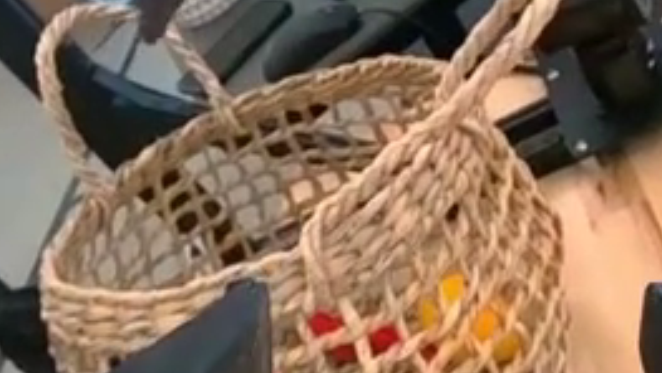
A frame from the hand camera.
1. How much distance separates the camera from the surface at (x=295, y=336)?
38.9 cm
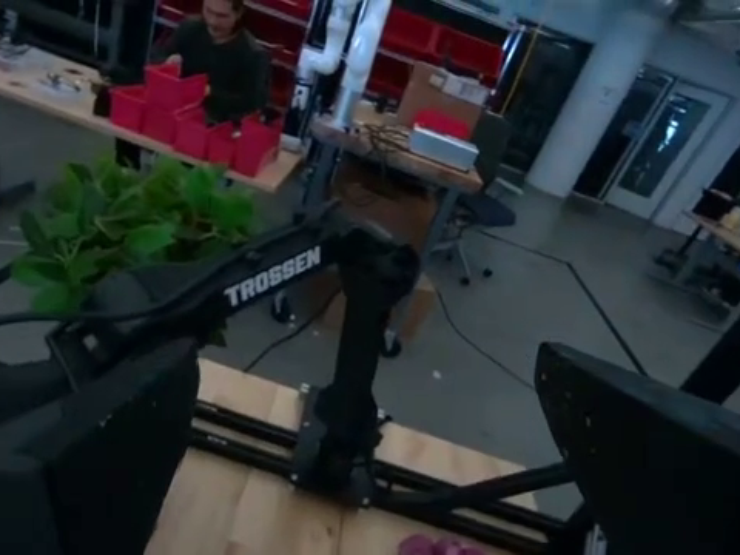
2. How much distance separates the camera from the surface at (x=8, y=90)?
195.8 cm
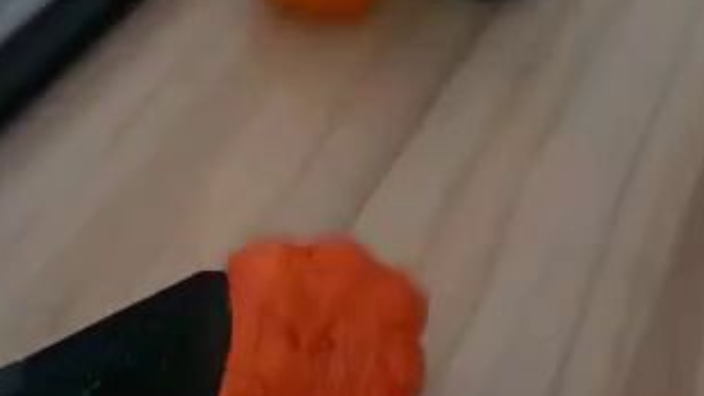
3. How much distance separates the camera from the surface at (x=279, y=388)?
19.5 cm
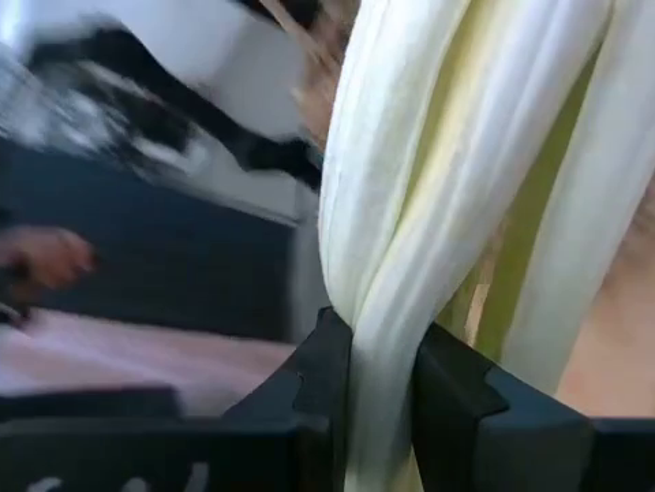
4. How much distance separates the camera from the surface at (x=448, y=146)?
7.6 cm
